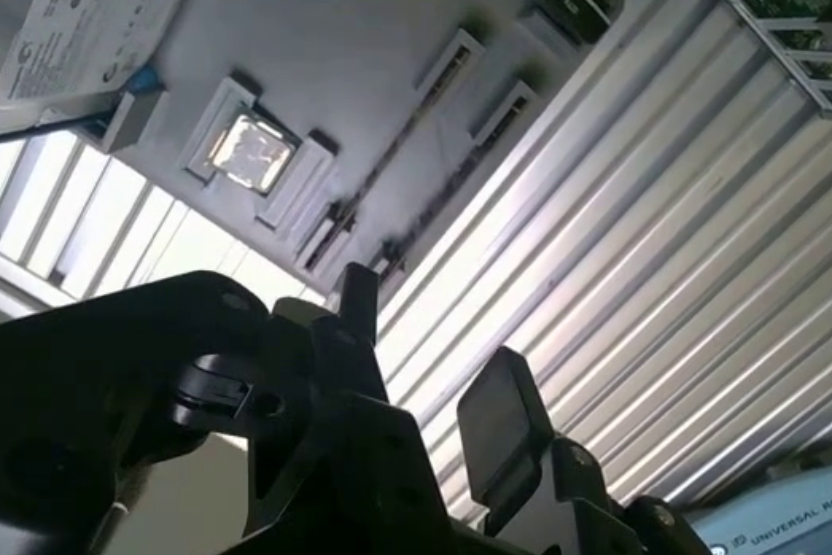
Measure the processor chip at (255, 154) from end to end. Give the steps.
Actual size ~ 3.2 cm
Opposite edges: (225, 135), (281, 171)
Size in the image = sqrt((281 - 225)**2 + (171 - 135)**2) = 67 px
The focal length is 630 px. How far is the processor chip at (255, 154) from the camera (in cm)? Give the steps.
Distance from the camera = focal length * actual size / size in the image = 630 * 3.2 / 67 = 30.1 cm
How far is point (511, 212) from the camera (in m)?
0.351
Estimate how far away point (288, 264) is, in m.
0.357
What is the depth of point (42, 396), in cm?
7.4
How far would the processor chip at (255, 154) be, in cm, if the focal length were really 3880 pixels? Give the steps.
Distance from the camera = focal length * actual size / size in the image = 3880 * 3.2 / 67 = 185.3 cm
